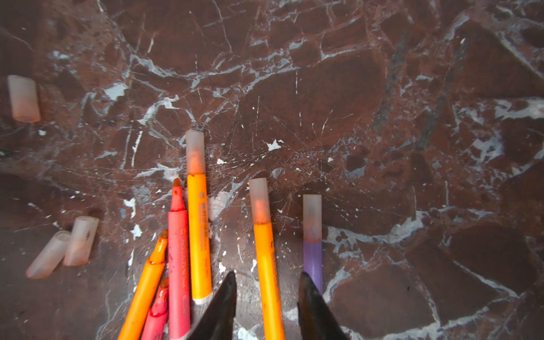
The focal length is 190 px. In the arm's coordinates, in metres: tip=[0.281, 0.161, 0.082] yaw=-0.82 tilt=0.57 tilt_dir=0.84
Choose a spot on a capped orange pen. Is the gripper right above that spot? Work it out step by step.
Capped orange pen: at (266, 265)
Spot straight below the gripper: (267, 246)
Error right in the image ≈ 0.000 m
Error up in the image ≈ -0.013 m
Image right, in the arm's axes = (cos(yaw), sin(yaw)) = (cos(-0.82), sin(-0.82)) = (0.682, -0.731)
Image up, in the arm's axes = (-sin(yaw), cos(yaw)) = (0.731, 0.682)
Move = error right · image right + error up · image up = 0.000 · (0.682, -0.731) + (-0.013) · (0.731, 0.682) = (-0.010, -0.009) m
Goal = tip + move = (0.281, 0.161) + (-0.010, -0.009) = (0.271, 0.152) m
Distance to move = √((-0.010)² + (-0.009)²) = 0.013 m
Lined up (within 0.02 m)? 0.013 < 0.02, so yes
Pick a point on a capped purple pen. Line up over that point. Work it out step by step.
Capped purple pen: at (312, 258)
Spot straight below the gripper: (267, 246)
Error right in the image ≈ 0.036 m
Error up in the image ≈ -0.009 m
Image right, in the arm's axes = (cos(yaw), sin(yaw)) = (cos(-0.82), sin(-0.82)) = (0.682, -0.731)
Image up, in the arm's axes = (-sin(yaw), cos(yaw)) = (0.731, 0.682)
Move = error right · image right + error up · image up = 0.036 · (0.682, -0.731) + (-0.009) · (0.731, 0.682) = (0.018, -0.032) m
Goal = tip + move = (0.281, 0.161) + (0.018, -0.032) = (0.299, 0.129) m
Distance to move = √(0.018² + (-0.032)²) = 0.037 m
Lined up before moving (within 0.02 m)? 0.037 ≥ 0.02, so no
